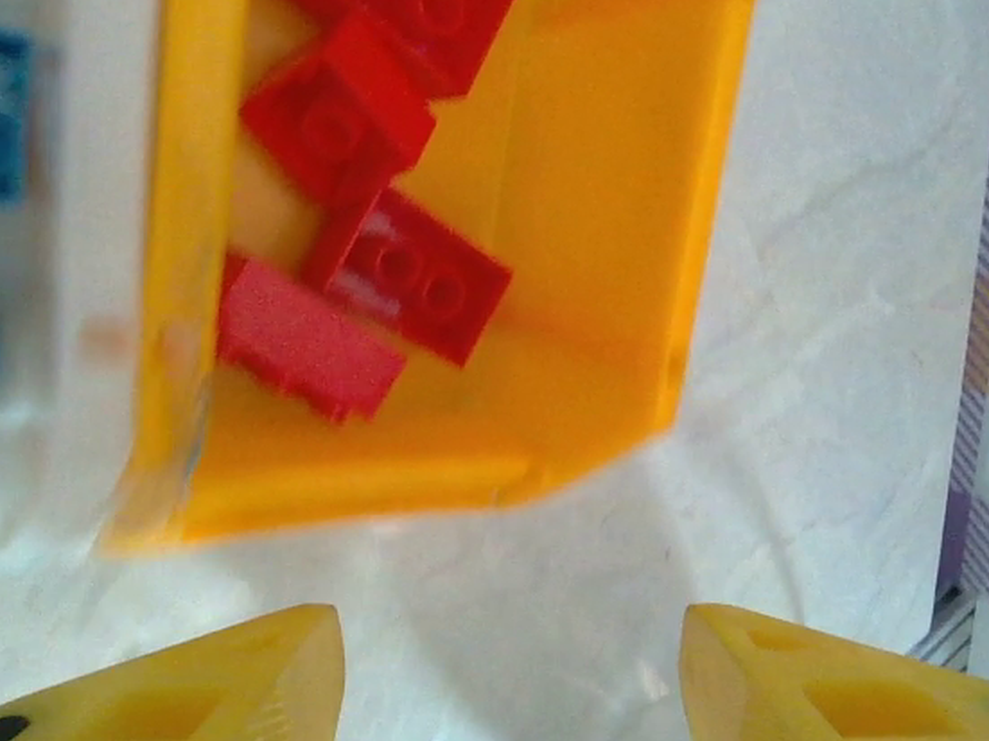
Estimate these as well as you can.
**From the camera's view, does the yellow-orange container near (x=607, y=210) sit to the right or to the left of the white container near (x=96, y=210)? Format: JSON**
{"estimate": "right"}

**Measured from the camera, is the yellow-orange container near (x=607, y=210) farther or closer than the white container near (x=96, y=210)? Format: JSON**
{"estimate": "farther"}

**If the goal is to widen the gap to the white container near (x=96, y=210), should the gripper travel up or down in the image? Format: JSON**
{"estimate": "down"}

